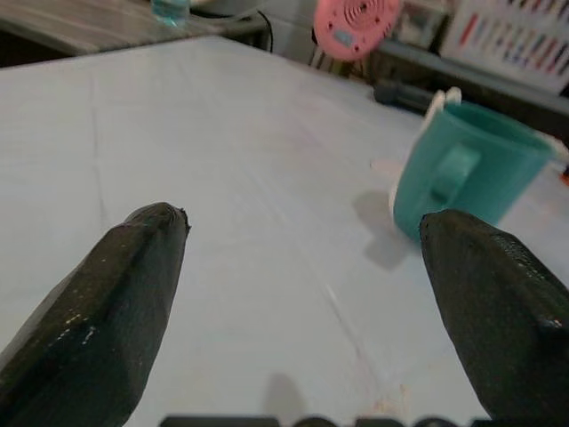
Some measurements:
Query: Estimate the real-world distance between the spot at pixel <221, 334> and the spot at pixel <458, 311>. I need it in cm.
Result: Somewhere around 11.6 cm.
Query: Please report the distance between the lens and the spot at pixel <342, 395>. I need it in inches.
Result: It's about 6.3 in away.
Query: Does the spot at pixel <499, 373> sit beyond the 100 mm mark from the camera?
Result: No
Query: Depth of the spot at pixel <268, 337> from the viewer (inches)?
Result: It's roughly 6.8 in from the lens.
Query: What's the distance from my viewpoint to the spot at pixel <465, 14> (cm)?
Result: 59.3 cm or so.
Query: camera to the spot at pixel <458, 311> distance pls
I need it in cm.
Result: Somewhere near 8.3 cm.
